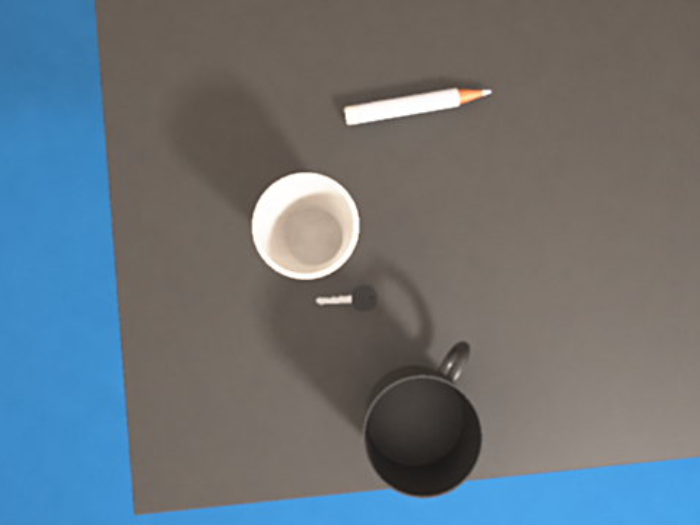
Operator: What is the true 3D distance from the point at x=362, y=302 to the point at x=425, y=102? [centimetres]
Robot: ~20 cm
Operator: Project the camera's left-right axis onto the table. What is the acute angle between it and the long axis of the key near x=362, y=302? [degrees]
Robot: ~3 degrees
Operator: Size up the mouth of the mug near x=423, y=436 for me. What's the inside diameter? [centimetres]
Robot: ~9 cm
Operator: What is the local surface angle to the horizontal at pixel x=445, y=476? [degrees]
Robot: ~90 degrees
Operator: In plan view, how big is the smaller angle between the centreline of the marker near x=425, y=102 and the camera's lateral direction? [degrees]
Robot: ~10 degrees
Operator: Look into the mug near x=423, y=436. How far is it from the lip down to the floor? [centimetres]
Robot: ~9 cm
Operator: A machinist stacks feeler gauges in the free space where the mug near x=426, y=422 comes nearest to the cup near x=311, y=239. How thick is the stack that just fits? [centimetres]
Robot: ~10 cm
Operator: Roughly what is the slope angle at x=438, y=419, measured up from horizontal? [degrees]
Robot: ~0 degrees
